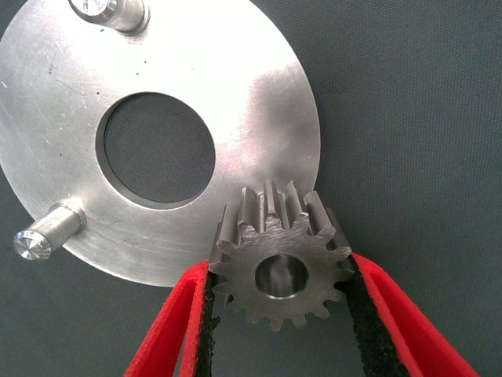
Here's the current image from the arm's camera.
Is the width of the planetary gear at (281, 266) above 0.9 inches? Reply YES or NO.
YES
